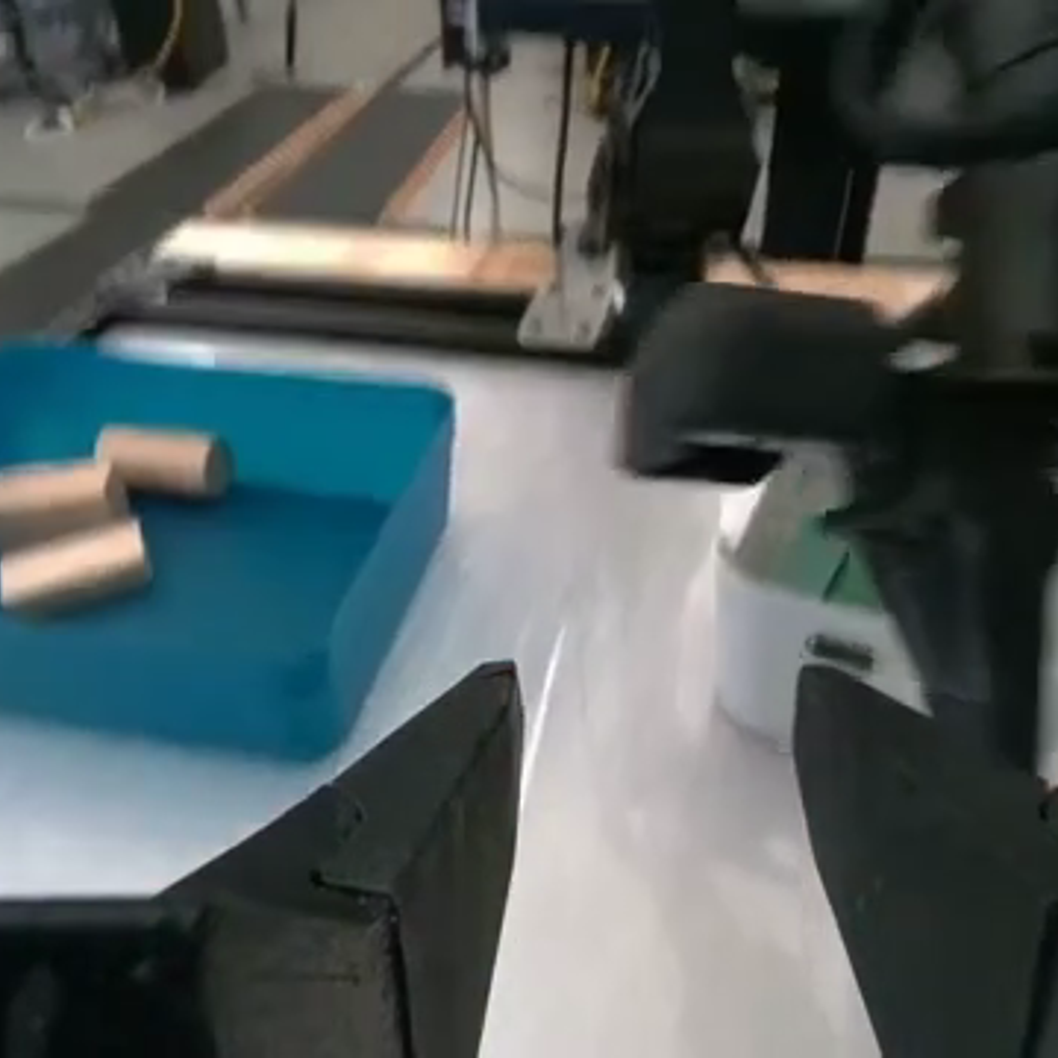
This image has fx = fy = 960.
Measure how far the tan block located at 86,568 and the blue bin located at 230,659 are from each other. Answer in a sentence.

Taking depth into account, the tan block located at 86,568 and the blue bin located at 230,659 are 14.5cm apart.

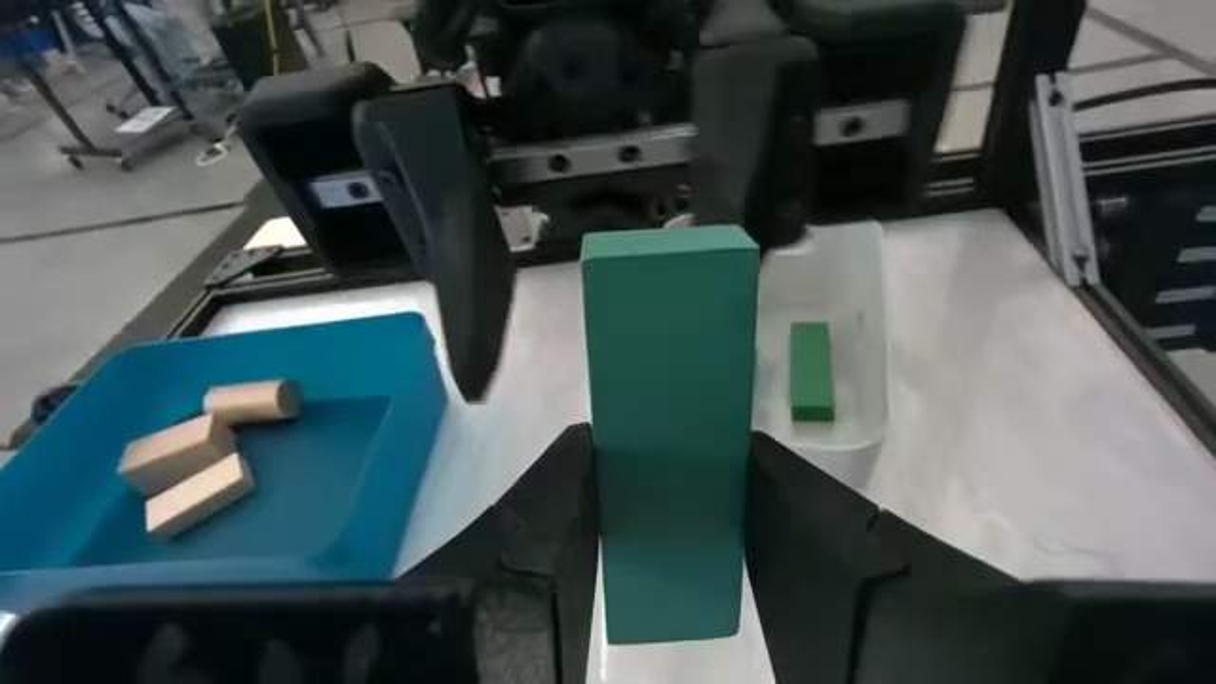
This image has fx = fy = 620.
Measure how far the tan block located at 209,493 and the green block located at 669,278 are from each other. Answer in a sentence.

Taking depth into account, the tan block located at 209,493 and the green block located at 669,278 are 42.5cm apart.

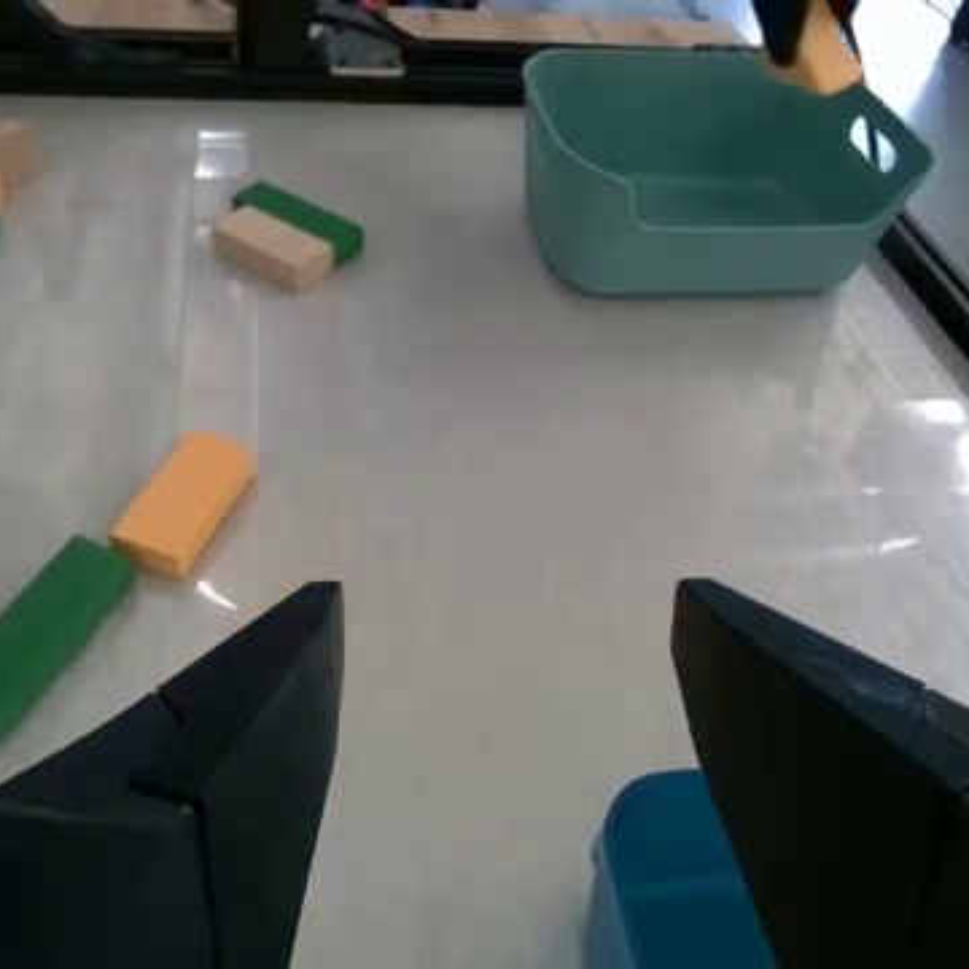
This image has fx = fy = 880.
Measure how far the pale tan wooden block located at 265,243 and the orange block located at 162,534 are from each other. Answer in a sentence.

Taking depth into account, the pale tan wooden block located at 265,243 and the orange block located at 162,534 are 19.6cm apart.

